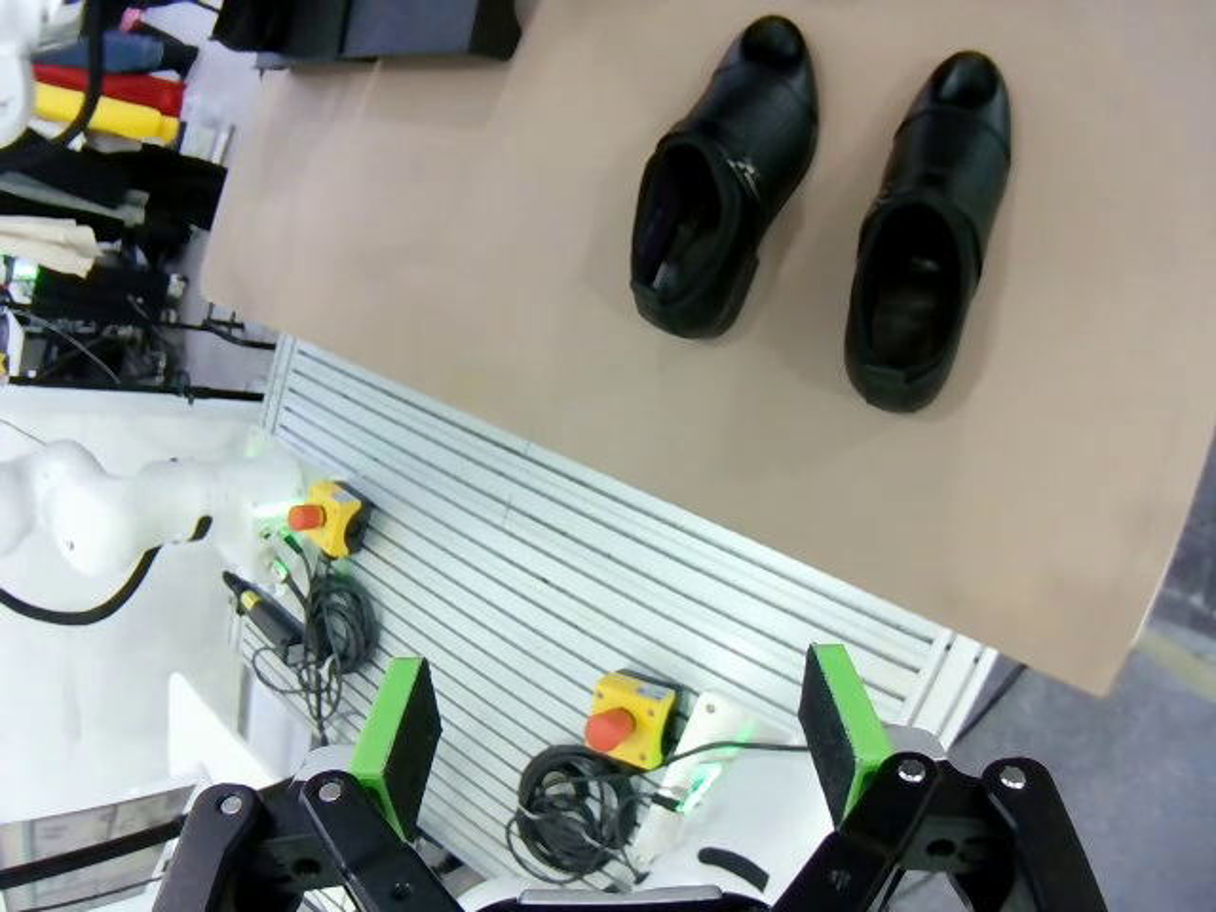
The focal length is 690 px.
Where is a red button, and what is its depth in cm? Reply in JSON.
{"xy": [610, 726], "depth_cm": 62.3}
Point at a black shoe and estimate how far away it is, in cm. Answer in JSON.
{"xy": [728, 166], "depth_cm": 41.6}
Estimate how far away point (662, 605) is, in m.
0.693
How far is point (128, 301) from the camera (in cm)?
239.1
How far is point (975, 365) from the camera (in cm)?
42.6
